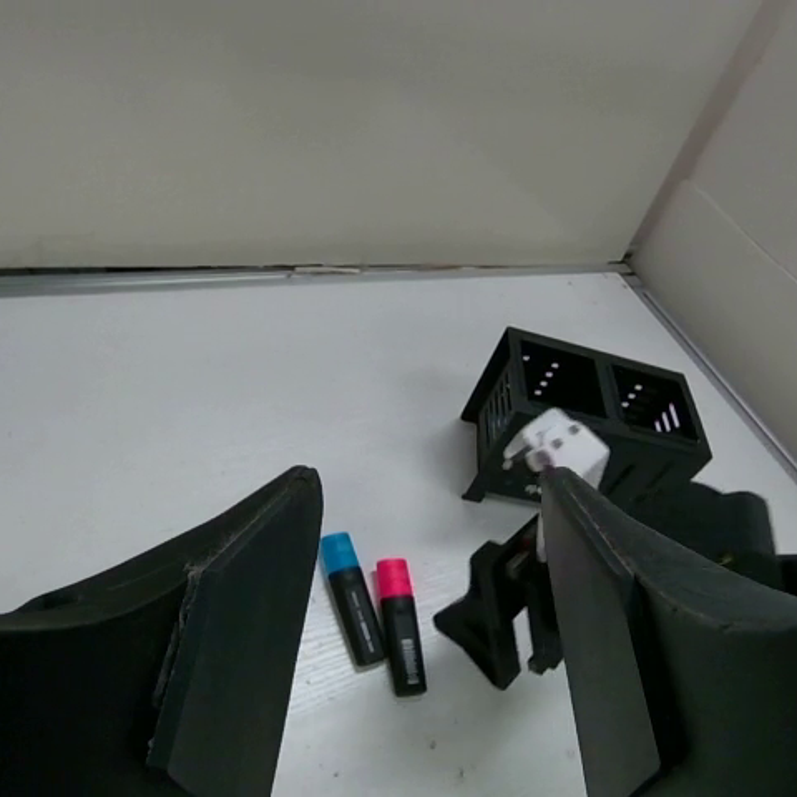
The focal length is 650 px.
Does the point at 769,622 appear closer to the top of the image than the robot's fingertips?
No.
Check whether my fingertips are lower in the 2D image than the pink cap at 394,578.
No.
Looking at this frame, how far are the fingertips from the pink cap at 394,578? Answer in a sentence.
Measured at the fingertips, my distance to the pink cap at 394,578 is 382 mm.
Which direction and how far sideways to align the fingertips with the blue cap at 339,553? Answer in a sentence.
Centering the tool tip on the blue cap at 339,553 calls for a sideways translation of 84 mm to the left.
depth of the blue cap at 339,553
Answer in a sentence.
The photo places the blue cap at 339,553 at a depth of 511 mm.
